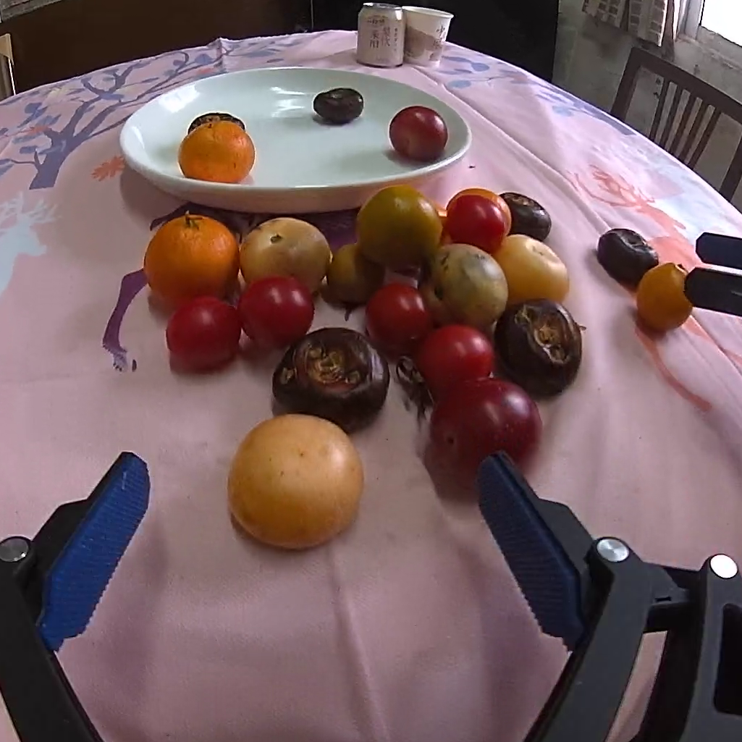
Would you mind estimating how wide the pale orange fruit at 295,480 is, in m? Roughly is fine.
0.04
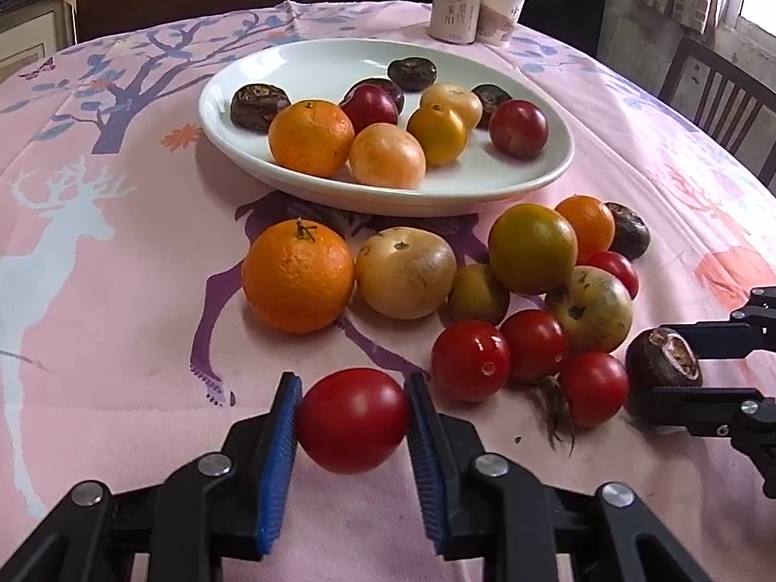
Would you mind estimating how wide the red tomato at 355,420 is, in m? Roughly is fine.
0.03
